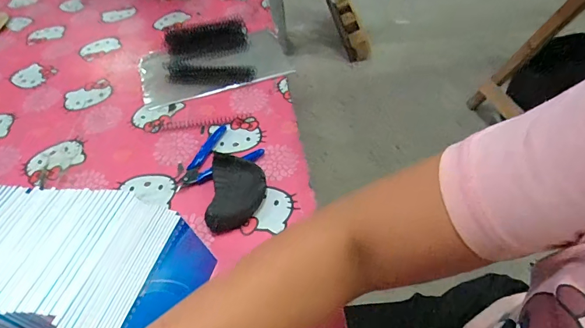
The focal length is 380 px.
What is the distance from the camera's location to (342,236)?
0.276m

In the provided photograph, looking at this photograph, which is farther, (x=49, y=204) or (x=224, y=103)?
(x=224, y=103)

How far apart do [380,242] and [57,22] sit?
0.907 m

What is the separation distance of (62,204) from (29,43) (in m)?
0.603

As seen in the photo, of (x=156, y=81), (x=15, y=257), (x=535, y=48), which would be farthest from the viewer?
(x=535, y=48)

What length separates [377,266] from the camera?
0.901 ft

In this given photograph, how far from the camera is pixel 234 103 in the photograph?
2.042ft

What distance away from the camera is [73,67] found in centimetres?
72.7

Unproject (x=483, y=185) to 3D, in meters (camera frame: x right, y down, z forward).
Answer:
(0.116, 0.013, 0.230)

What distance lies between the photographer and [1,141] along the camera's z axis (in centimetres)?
58.5

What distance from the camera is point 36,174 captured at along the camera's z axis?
52.9 cm

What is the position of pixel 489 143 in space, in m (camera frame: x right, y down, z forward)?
(0.124, -0.013, 0.238)

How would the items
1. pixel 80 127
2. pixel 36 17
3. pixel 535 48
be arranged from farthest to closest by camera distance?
1. pixel 535 48
2. pixel 36 17
3. pixel 80 127

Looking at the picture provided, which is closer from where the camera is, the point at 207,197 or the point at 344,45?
the point at 207,197

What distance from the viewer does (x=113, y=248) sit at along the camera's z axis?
1.166ft

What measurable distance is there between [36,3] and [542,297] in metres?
1.158

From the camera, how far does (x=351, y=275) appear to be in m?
0.277

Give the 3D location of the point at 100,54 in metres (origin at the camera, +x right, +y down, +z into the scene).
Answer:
(-0.381, -0.218, 0.754)

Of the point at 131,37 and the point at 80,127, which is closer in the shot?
the point at 80,127

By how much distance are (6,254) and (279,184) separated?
0.291 metres

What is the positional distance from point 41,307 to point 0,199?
15.2cm

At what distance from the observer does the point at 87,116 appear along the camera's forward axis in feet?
2.011

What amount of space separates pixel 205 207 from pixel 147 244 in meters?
0.119
